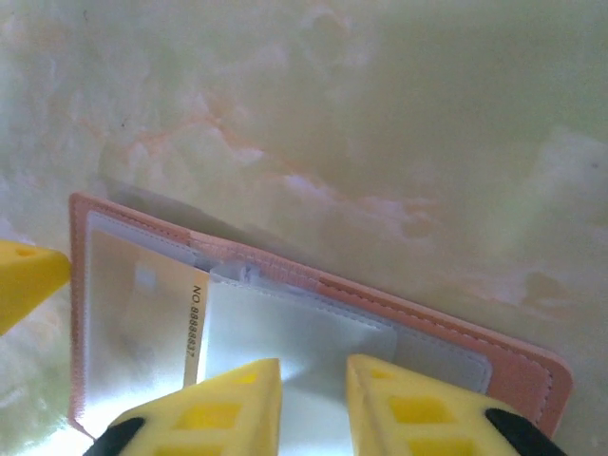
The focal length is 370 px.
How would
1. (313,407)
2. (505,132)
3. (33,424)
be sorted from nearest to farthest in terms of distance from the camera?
(505,132) → (313,407) → (33,424)

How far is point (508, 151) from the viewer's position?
76mm

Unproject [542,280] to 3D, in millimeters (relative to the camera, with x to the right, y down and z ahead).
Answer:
(49, 11, 76)

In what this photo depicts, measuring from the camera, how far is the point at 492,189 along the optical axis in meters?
0.078

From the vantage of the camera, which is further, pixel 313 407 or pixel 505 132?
pixel 313 407

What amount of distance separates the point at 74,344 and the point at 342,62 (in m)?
0.145

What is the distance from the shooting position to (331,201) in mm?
97

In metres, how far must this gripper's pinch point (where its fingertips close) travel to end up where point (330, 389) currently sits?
0.009

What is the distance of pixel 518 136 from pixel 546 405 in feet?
0.189

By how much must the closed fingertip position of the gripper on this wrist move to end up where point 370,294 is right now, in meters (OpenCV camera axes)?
(0.014, -0.020, 0.000)

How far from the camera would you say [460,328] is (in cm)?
8.5

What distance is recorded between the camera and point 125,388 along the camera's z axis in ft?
0.448

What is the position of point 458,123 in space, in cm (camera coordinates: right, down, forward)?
(3.3, -2.3, 8.0)

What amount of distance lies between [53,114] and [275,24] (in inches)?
4.35

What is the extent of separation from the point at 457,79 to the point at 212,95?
0.226ft

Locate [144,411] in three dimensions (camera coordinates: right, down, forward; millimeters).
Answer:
(-29, 33, 66)

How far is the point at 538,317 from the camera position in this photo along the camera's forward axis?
77 millimetres

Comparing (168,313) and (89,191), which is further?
(89,191)

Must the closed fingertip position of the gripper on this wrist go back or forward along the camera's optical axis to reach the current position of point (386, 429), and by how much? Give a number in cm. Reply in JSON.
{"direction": "back", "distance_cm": 3.4}

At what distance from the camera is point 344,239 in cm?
9.6

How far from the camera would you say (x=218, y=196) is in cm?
11.5

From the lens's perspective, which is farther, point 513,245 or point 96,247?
point 96,247

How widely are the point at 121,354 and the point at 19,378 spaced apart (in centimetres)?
11.5

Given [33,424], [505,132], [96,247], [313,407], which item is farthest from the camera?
[33,424]

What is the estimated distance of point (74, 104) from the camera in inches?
5.65

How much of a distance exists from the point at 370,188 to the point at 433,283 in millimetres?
27

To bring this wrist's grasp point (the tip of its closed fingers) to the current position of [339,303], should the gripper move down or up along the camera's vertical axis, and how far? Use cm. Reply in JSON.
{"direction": "up", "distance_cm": 1.7}
